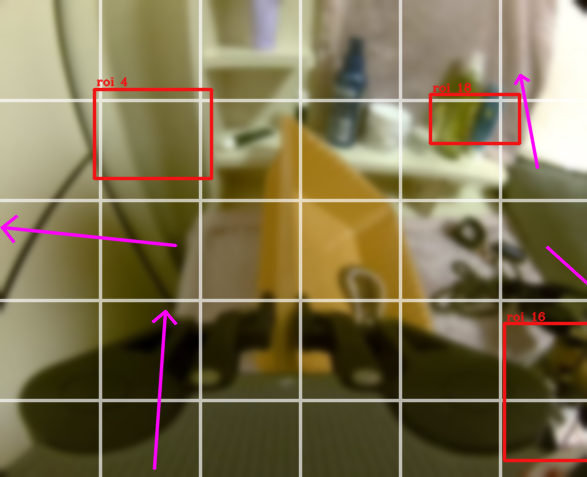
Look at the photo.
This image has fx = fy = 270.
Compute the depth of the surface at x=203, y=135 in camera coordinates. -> approx. 30.5 cm
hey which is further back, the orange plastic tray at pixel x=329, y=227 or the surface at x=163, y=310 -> the surface at x=163, y=310
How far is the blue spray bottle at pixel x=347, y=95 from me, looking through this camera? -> approx. 30.5 cm
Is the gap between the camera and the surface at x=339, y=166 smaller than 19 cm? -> no
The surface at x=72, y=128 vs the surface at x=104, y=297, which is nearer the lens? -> the surface at x=72, y=128
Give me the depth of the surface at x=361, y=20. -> approx. 26.3 cm
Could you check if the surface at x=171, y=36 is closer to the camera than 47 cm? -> yes
